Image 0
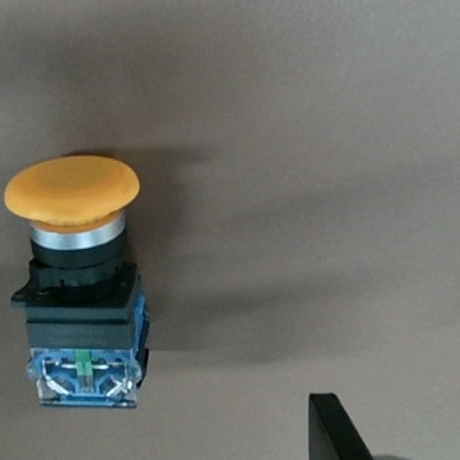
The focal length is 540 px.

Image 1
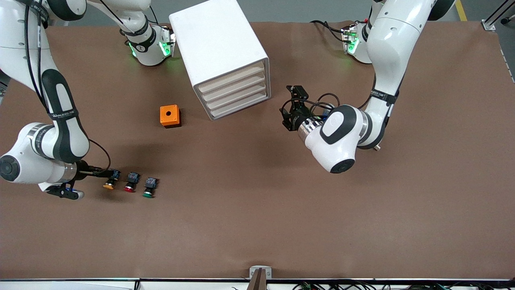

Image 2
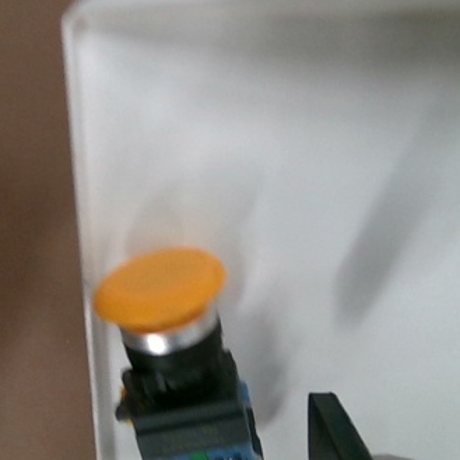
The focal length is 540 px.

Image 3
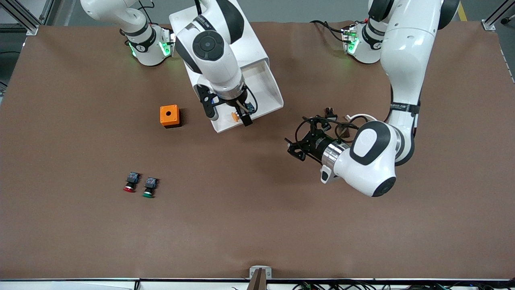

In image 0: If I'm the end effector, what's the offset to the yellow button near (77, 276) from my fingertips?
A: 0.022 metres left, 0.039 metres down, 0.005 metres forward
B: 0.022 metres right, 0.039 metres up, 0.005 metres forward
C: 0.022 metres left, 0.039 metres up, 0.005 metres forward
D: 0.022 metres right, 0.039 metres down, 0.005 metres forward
C
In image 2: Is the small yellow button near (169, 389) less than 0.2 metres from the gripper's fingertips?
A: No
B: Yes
B
